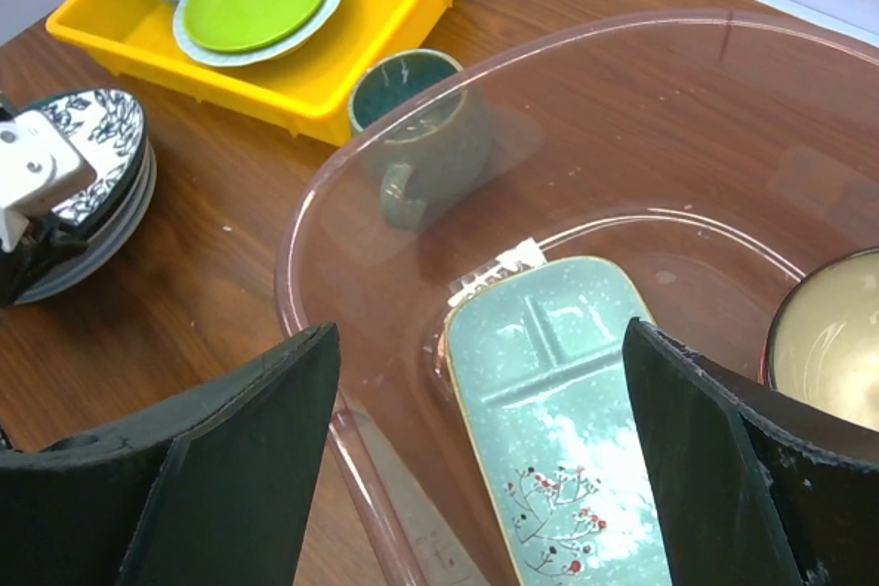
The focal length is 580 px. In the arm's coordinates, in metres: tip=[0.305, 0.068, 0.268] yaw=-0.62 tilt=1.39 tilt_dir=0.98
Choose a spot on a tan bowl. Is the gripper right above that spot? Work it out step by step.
Tan bowl: at (856, 344)
Where the gripper would land: (543, 483)
Offset right in the image ≈ 0.164 m
Offset up in the image ≈ 0.049 m
Image right, in the arm's axes = (cos(yaw), sin(yaw)) = (cos(-0.62), sin(-0.62)) = (0.814, -0.581)
Image up, in the arm's axes = (-sin(yaw), cos(yaw)) = (0.581, 0.814)
Move = offset right × image right + offset up × image up = 0.164 × (0.814, -0.581) + 0.049 × (0.581, 0.814) = (0.162, -0.055) m
Goal = tip + move = (0.305, 0.068) + (0.162, -0.055) = (0.467, 0.013) m
Length of the move = √(0.162² + (-0.055)²) = 0.171 m
Lined up (within 0.02 m)? 0.171 ≥ 0.02, so no
